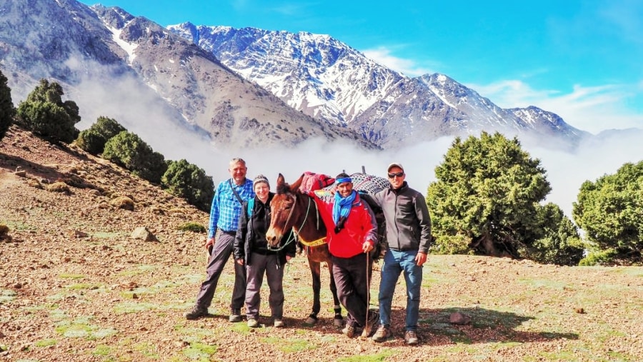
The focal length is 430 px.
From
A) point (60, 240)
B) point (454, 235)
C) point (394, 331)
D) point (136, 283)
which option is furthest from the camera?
point (454, 235)

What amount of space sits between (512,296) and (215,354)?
8330mm

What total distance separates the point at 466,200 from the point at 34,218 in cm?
2452

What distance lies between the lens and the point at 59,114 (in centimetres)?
4828

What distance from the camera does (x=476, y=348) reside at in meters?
7.39

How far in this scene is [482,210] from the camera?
91.1 ft

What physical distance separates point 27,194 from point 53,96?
5068cm

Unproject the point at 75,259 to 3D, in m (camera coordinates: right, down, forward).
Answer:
(-8.26, 2.64, 14.39)

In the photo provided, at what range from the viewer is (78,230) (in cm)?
1878

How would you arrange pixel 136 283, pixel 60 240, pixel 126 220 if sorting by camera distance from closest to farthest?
pixel 136 283 → pixel 60 240 → pixel 126 220

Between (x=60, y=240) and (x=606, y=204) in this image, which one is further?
(x=606, y=204)

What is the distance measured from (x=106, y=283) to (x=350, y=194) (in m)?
8.11

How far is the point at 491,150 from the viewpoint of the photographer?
97.9 ft

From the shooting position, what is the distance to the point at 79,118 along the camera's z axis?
67.6m

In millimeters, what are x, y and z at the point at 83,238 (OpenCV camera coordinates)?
(-10001, 2436, 18047)

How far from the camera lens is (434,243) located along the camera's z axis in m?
30.9

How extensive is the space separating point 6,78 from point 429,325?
41778 mm

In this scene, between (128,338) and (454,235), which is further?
(454,235)

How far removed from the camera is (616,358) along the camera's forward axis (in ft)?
23.0

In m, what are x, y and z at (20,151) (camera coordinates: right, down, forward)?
(-26.04, -2.59, 37.06)

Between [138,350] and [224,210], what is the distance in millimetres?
2983

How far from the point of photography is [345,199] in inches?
305

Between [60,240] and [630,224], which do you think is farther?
[630,224]
